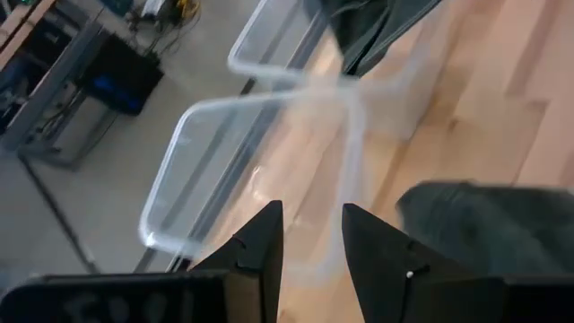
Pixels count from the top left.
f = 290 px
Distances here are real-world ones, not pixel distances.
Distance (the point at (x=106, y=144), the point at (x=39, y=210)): 94 cm
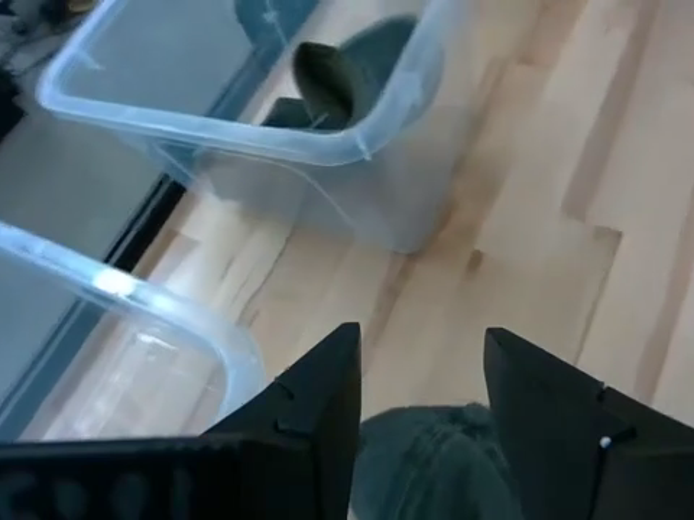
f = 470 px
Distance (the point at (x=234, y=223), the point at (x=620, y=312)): 30 cm
